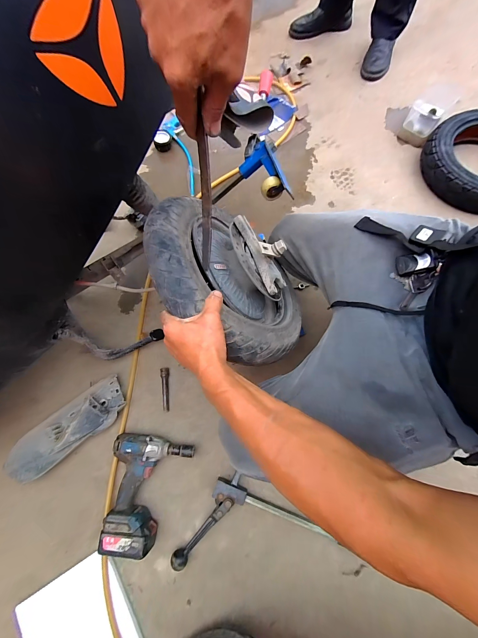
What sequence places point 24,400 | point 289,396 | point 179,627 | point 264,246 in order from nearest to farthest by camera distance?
point 289,396, point 264,246, point 179,627, point 24,400

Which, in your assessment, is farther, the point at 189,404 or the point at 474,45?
the point at 474,45

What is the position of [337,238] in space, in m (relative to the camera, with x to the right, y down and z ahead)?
(0.205, -0.166, 0.534)

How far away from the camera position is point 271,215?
0.933 meters

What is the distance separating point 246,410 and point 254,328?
0.163 m

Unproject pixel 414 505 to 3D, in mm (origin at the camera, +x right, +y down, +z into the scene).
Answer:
(146, 155, 209)

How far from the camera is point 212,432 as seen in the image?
2.298 feet

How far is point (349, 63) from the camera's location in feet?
3.731

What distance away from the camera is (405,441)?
0.366 m

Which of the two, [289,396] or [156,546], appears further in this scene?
[156,546]

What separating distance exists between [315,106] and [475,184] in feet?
2.208

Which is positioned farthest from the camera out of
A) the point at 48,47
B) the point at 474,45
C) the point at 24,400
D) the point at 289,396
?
the point at 474,45

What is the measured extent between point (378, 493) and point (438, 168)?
105.0 centimetres

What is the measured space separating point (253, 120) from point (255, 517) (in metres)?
0.917

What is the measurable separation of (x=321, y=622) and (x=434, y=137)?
145.9 centimetres

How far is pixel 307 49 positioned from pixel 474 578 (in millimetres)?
1720

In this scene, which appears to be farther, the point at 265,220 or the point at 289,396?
the point at 265,220

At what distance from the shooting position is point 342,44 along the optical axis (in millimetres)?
1186

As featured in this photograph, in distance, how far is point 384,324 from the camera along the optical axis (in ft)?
1.466

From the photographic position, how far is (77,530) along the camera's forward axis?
2.046 ft

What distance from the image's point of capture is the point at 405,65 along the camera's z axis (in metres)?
1.112

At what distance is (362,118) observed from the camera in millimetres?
1037

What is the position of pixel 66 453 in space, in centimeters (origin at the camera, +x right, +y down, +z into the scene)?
(-45.8, 36.1, 67.4)
